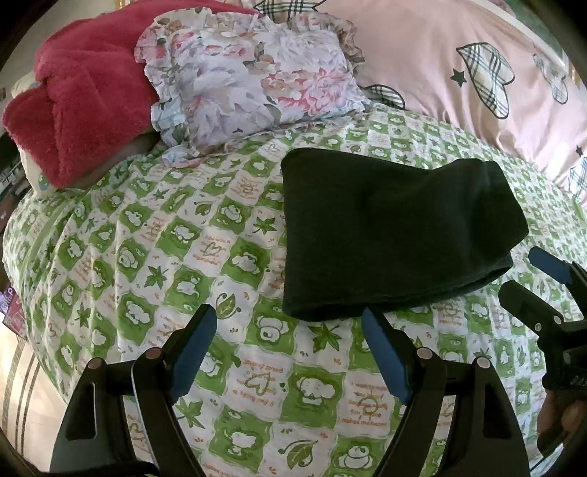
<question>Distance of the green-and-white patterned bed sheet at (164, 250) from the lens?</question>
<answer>It's 0.205 m away.</answer>
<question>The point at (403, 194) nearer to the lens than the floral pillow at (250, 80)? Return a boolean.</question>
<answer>true</answer>
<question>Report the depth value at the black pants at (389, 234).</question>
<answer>About 0.159 m.</answer>
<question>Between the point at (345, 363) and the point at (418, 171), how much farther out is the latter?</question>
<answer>Depth difference is 0.046 m.</answer>
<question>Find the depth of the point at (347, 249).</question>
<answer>I'd say 0.152 m.</answer>
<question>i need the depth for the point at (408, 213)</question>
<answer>Somewhere near 0.164 m.</answer>
